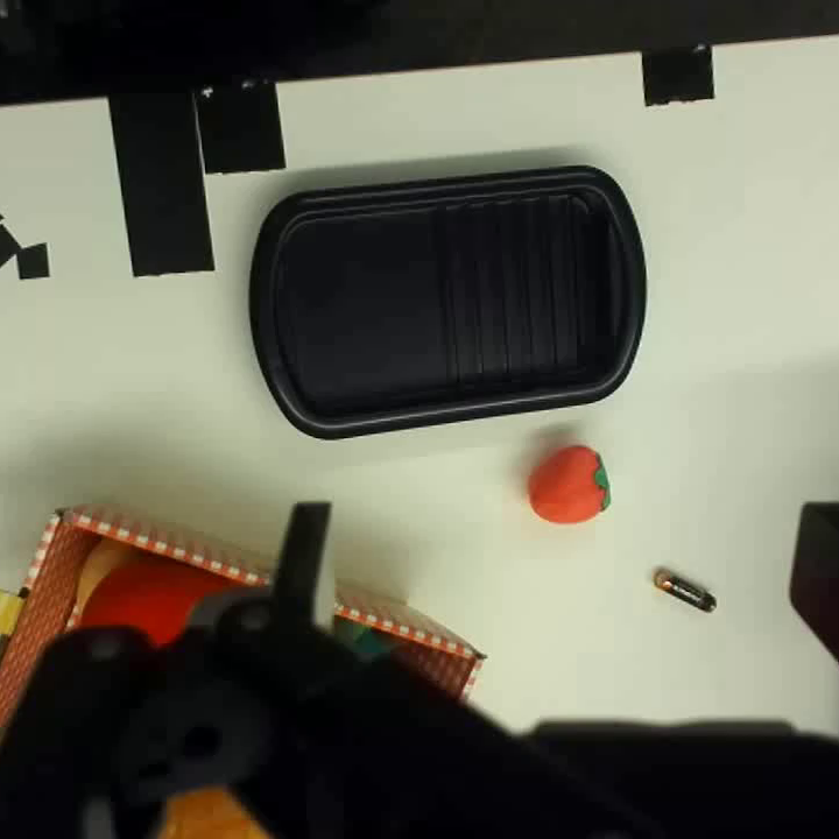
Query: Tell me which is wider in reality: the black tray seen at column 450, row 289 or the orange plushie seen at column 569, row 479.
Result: black tray
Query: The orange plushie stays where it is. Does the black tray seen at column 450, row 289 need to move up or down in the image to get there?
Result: down
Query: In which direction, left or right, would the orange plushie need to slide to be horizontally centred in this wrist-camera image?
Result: left
